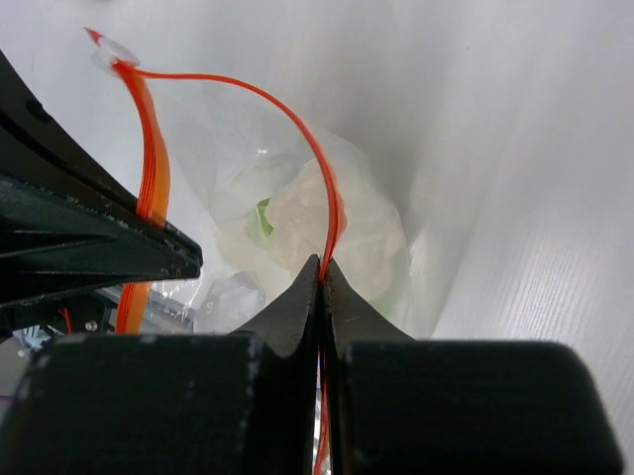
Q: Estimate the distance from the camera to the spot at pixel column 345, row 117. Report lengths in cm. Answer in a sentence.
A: Seen from the camera, the spot at pixel column 345, row 117 lies at a depth of 36.9 cm.
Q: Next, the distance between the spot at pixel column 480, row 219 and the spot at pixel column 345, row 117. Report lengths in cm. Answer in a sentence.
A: Between the spot at pixel column 480, row 219 and the spot at pixel column 345, row 117, the distance is 15.6 cm.
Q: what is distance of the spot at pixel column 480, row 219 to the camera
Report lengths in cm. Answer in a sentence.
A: Relative to the camera, the spot at pixel column 480, row 219 sits at a depth of 32.9 cm.
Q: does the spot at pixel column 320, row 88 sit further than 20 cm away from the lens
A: yes
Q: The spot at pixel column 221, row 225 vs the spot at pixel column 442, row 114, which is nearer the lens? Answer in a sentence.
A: Between the spot at pixel column 221, row 225 and the spot at pixel column 442, row 114, the one that comes first in depth is the spot at pixel column 442, row 114.
